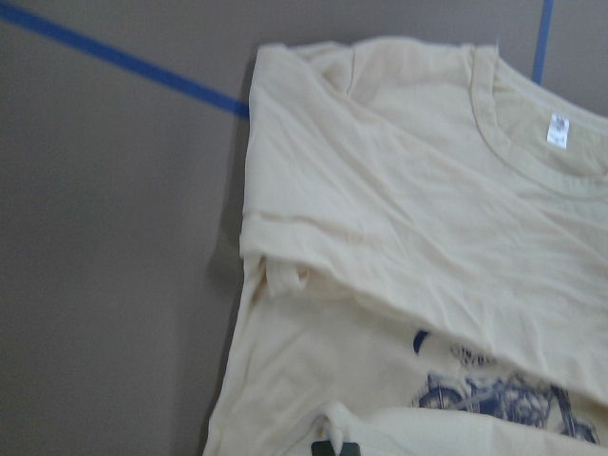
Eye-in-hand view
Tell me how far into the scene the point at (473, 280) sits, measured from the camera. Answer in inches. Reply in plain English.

Measured from the camera, the point at (473, 280) is 12.7 in away.

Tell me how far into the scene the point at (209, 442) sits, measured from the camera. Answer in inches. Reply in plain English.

Measured from the camera, the point at (209, 442) is 10.2 in away.

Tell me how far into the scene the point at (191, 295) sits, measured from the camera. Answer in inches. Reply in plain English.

Measured from the camera, the point at (191, 295) is 10.7 in away.

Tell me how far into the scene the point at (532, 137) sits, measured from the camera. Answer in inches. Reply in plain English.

Measured from the camera, the point at (532, 137) is 13.9 in away.

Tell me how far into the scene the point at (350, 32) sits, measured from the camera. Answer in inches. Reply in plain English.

Measured from the camera, the point at (350, 32) is 12.8 in away.

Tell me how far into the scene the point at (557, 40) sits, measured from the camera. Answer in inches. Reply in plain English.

Measured from the camera, the point at (557, 40) is 15.0 in away.

